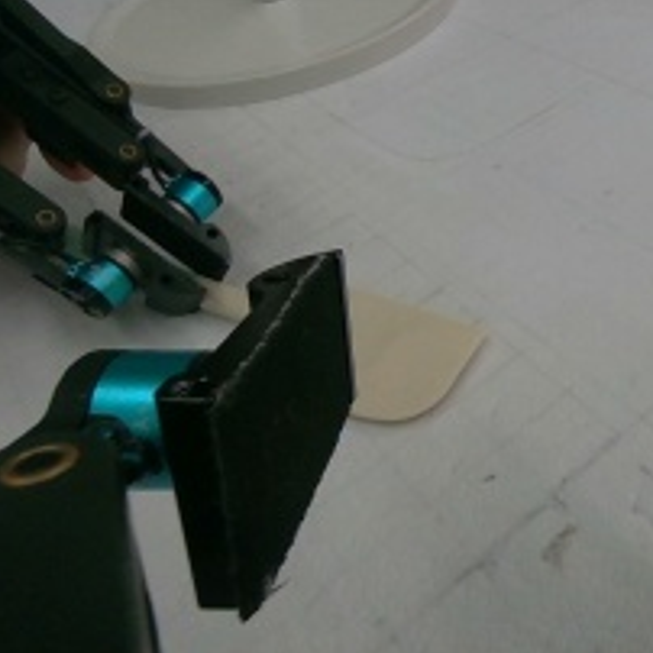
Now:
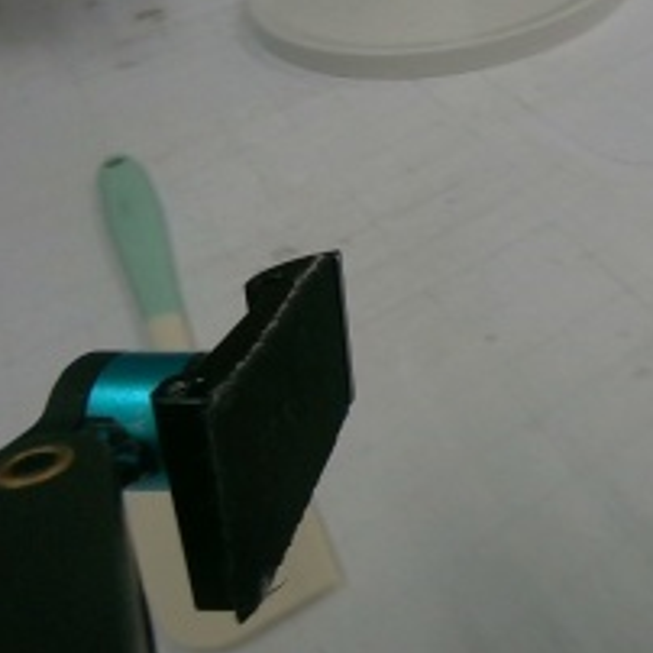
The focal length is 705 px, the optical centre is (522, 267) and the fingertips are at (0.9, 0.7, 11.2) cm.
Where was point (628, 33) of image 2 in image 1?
[438, 52]
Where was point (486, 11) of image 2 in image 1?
[308, 41]
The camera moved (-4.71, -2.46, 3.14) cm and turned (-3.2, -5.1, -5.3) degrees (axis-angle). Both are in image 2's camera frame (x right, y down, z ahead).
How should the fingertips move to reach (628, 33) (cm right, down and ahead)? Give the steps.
In image 1: (438, 52)
Lens distortion: small
Without the rotation = (438, 52) rotated by (3.2, 5.1, 5.3) degrees = (522, 5)
Disparity in x = 522 - 628 = -106 px
Pixels from centre = 522 - 522 = 0 px
Depth = (focal length * move right - pixels from centre * move ahead) / disparity = (705 * (-4.71) - 0 * 3.14) / (-106) = (-3320.55 - 0) / (-106) = -3320.55 / (-106) = 31.3 cm
Right of the camera = (x - centre x) * depth / focal length = (628 - 522) * 31.3 / 705 = 4.7 cm
Down from the camera = (y - centre y) * depth / focal length = (33 - 267) * 31.3 / 705 = -10.4 cm
Offset = (right, down, depth) - fingertips = (4.7, -10.4, 31.3) - (0.9, 0.7, 11.2) = (3.8, -11.1, 20.1) cm
Is that point where the fingertips would close? no
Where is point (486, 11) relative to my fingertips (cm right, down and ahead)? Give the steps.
In image 1: (308, 41)
Lens distortion: small
Without the rotation = (308, 41) rotated by (3.2, 5.1, 5.3) degrees = (395, -14)
Disparity in x = 395 - 486 = -91 px
Pixels from centre = 395 - 522 = -127 px
Depth = (focal length * move right - pixels from centre * move ahead) / disparity = (705 * (-4.71) - (-127) * 3.14) / (-91) = (-3320.55 - (-398.78)) / (-91) = -2921.77 / (-91) = 32.1 cm
Right of the camera = (x - centre x) * depth / focal length = (486 - 522) * 32.1 / 705 = -1.6 cm
Down from the camera = (y - centre y) * depth / focal length = (11 - 267) * 32.1 / 705 = -11.7 cm
Offset = (right, down, depth) - fingertips = (-1.6, -11.7, 32.1) - (0.9, 0.7, 11.2) = (-2.5, -12.4, 20.9) cm
Is that point where the fingertips would close? no
